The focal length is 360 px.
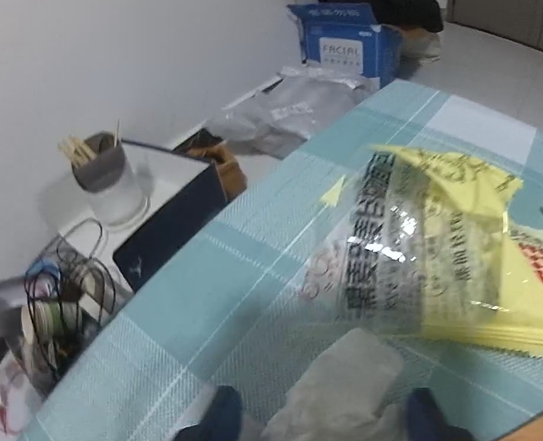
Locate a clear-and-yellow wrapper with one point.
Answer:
(423, 251)

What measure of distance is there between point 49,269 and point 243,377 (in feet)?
2.305

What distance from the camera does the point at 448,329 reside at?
116mm

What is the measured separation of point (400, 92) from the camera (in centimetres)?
27.6

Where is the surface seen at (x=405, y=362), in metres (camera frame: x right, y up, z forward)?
(0.052, -0.055, 0.127)

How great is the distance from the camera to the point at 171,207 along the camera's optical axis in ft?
1.922

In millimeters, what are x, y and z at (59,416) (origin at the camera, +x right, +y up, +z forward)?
(-107, -85, 135)

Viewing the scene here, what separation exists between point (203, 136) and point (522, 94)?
120.6 centimetres

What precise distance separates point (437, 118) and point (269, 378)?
0.215 meters

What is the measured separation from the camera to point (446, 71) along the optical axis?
4.303 feet

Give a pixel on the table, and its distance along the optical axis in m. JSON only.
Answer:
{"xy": [210, 292], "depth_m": 0.168}

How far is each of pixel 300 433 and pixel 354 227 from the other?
7.9 cm

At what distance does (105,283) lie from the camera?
1.921 ft

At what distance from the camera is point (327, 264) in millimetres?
167

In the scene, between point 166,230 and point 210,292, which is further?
point 166,230

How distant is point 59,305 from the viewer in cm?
57.5

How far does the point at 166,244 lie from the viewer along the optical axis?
60.5 centimetres

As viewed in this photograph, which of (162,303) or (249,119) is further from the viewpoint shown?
(249,119)

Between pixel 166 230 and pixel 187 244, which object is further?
pixel 166 230
